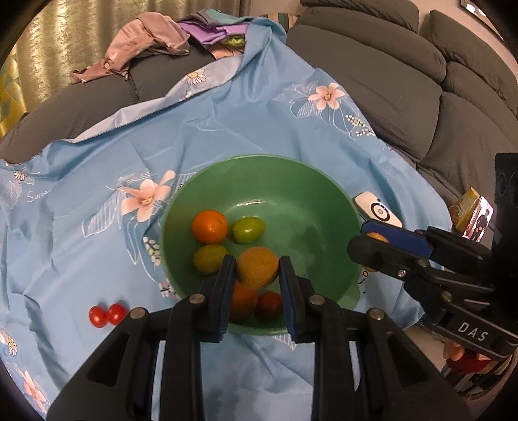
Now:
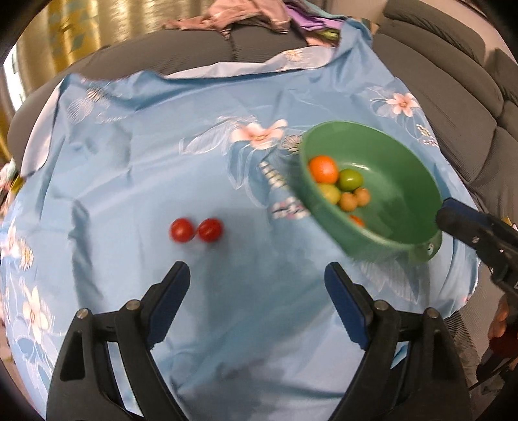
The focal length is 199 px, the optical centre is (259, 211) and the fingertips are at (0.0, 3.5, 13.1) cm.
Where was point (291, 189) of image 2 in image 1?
[175, 260]
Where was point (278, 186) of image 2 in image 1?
[158, 264]
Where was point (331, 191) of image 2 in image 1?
[216, 256]
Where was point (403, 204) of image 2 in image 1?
[317, 233]
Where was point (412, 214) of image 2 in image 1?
[330, 245]
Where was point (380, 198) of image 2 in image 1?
[289, 234]
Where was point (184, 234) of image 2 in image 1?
[100, 320]
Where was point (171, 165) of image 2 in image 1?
[81, 249]
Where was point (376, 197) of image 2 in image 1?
[283, 235]
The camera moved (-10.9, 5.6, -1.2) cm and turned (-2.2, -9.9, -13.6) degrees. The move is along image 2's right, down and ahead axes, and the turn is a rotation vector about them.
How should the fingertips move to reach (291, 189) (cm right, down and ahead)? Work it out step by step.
Match in image 1: (175, 260)
Lens distortion: too large to triangulate
Depth ≈ 22.8 cm
Right of the camera = (x - centre x) * depth / focal length = (291 - 259) * 22.8 / 199 = 3.7 cm
Down from the camera = (y - centre y) * depth / focal length = (189 - 211) * 22.8 / 199 = -2.5 cm
From the fingertips = (right, down, depth) - fingertips = (3.7, -2.5, 22.8) - (0.0, 3.5, 13.1) = (3.7, -6.0, 9.7) cm
Between the fingers? no
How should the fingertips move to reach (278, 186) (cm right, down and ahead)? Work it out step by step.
Match in image 1: (158, 264)
Lens distortion: too large to triangulate
Depth ≈ 22.7 cm
Right of the camera ≈ 2.2 cm
Down from the camera ≈ -3.0 cm
From the fingertips = (right, down, depth) - fingertips = (2.2, -3.0, 22.7) - (0.0, 3.5, 13.1) = (2.2, -6.5, 9.6) cm
Between the fingers? no
